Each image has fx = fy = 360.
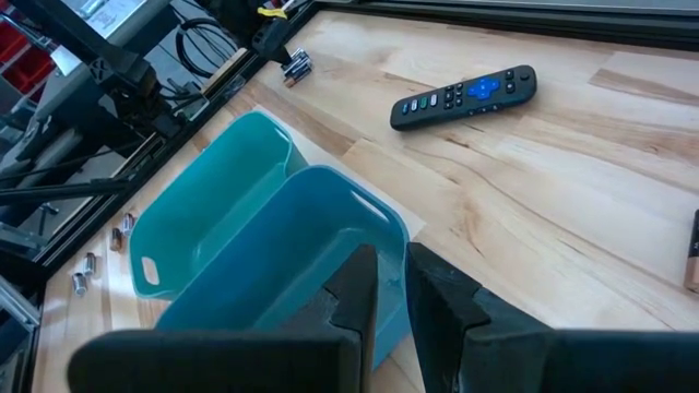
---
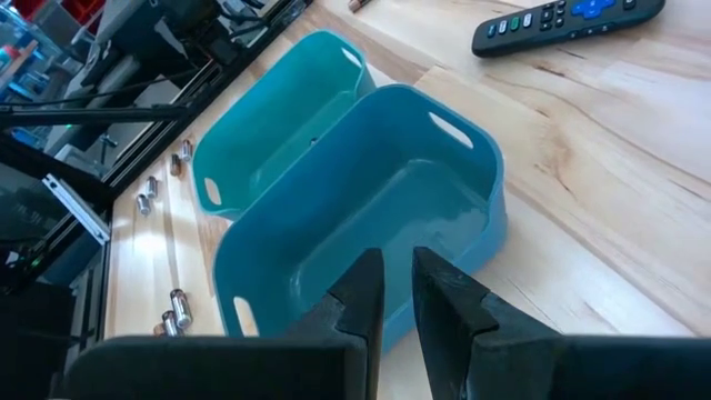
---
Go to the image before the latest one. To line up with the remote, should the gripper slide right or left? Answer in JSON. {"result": "right"}
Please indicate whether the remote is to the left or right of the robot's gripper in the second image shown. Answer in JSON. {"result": "right"}
